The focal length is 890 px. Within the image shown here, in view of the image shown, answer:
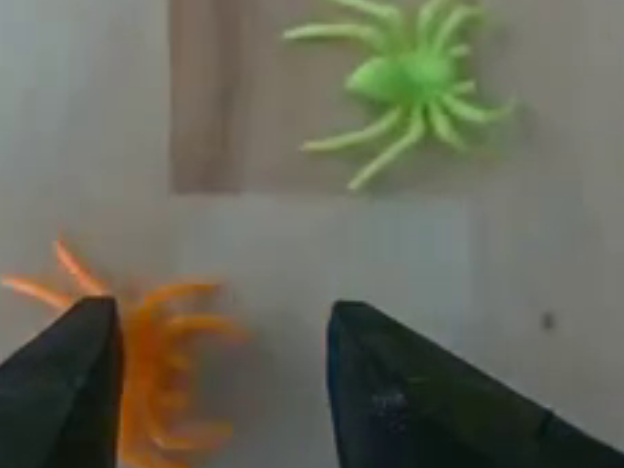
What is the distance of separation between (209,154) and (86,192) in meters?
0.02

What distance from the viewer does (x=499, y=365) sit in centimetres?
13.3

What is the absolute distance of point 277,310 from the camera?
0.401 ft

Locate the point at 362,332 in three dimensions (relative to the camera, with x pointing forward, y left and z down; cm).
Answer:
(9.8, -0.5, 1.0)

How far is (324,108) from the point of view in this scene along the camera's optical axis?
0.412 feet

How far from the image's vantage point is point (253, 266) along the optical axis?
121mm

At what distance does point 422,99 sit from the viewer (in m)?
0.13

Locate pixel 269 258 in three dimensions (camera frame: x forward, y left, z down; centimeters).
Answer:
(12.2, 0.6, 0.3)

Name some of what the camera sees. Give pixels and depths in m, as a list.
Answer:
- orange spider [143,359]: 0.115 m

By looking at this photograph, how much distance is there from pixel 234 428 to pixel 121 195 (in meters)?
0.03

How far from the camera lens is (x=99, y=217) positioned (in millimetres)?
114

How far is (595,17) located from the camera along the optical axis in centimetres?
14.1

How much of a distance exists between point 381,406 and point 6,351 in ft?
0.16

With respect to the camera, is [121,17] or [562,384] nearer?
[121,17]

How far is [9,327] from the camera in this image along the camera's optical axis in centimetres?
11.0
